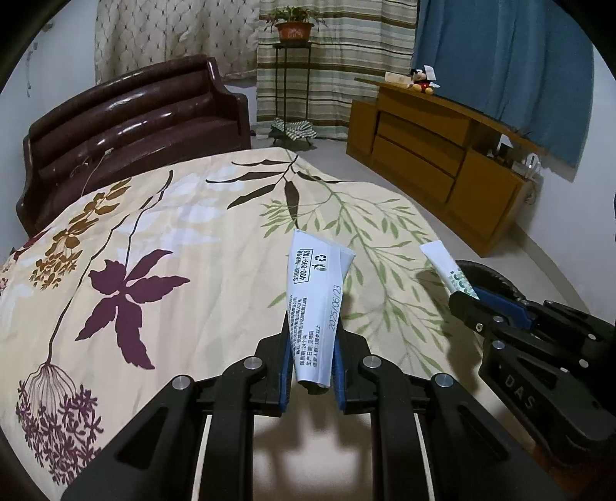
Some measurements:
Would the white packet near [319, 263] go between two walls 5 cm apart?
Yes
Depth of the leaf-printed cloth near [159, 277] from the viewer in centimeters? Round it. Just the number.
18
Tell me how far it is between the white packet near [319, 263] and the leaf-printed cloth near [159, 277]. [centimeters] Round it. Just the number.
15
